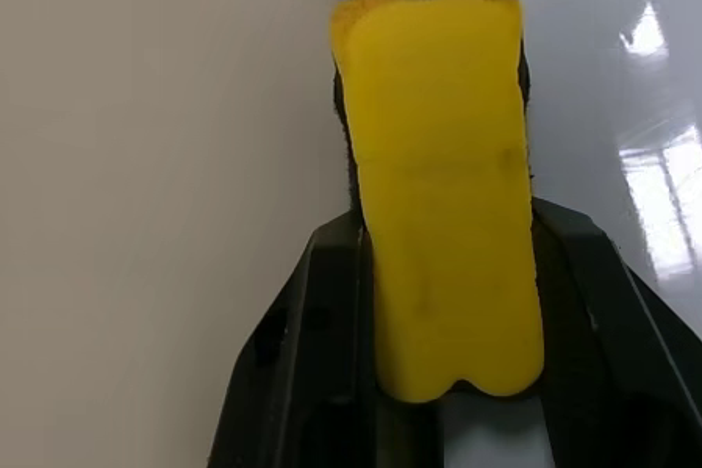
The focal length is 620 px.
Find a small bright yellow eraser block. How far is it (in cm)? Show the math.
Position in the image: (427, 64)
Endpoints: (361, 198), (529, 185)
Size in pixels = √((529 − 361)² + (198 − 185)²) = 169 px
Actual size ≈ 2.3 cm
Depth = focal length × actual size / size in pixels = 620 × 2.3 / 169 = 8.4 cm
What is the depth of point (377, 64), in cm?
9.0
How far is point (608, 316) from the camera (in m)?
0.067
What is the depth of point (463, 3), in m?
0.091
